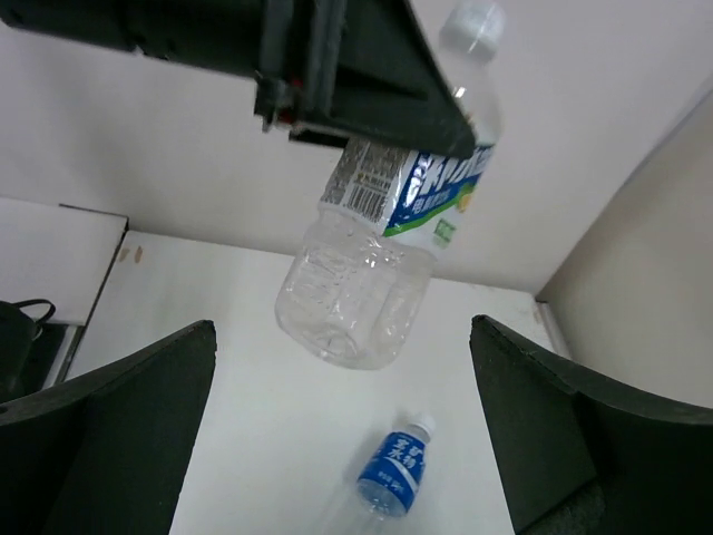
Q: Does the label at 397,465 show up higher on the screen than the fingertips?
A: no
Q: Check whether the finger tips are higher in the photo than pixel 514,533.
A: yes
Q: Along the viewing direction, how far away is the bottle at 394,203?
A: 19.9 cm
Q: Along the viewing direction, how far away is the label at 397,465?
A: 47.0 cm
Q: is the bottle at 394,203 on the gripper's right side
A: yes
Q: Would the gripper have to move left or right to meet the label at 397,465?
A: right
